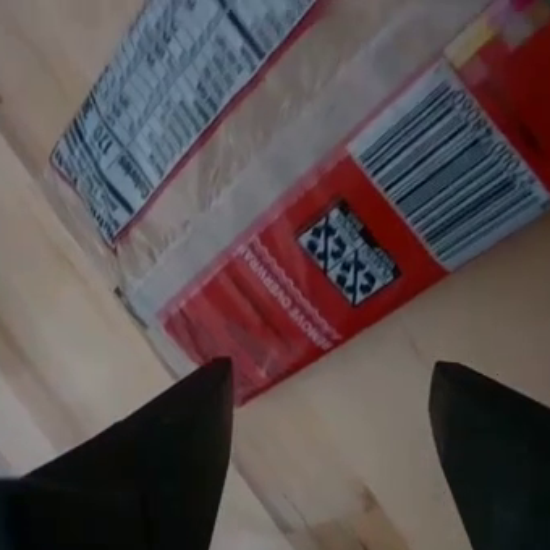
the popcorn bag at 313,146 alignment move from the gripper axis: Left: 0.5cm / up: 4.5cm.
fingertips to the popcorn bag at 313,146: 6.7cm.
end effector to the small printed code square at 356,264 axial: 4.2cm.
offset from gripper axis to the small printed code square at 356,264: Right: 0.7cm / up: 1.4cm.
